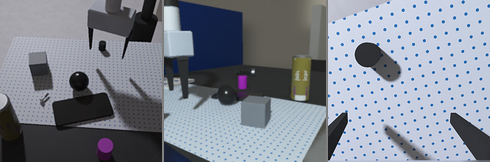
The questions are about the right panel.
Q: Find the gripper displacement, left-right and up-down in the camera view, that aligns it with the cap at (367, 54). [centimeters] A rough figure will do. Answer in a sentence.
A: Aiming the tool tip at the cap at (367, 54) without moving forward requires 3cm to the left and 6cm up.
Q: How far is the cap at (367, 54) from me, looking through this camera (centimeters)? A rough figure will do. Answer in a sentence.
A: In camera coordinates, the cap at (367, 54) has a depth of 17cm.
